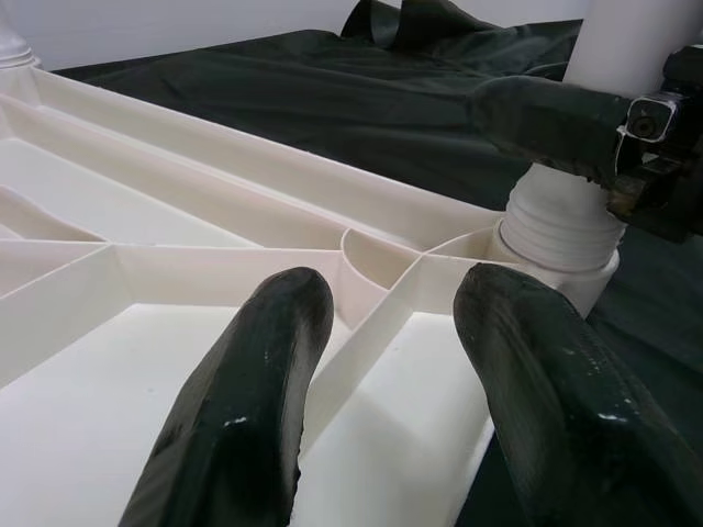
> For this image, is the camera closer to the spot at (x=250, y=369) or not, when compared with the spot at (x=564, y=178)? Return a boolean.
true
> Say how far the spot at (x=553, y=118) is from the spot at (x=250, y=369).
0.114 m
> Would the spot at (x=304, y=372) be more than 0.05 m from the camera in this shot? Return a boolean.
true
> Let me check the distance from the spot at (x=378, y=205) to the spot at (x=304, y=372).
0.145 m
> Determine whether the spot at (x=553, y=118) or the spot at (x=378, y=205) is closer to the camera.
the spot at (x=553, y=118)
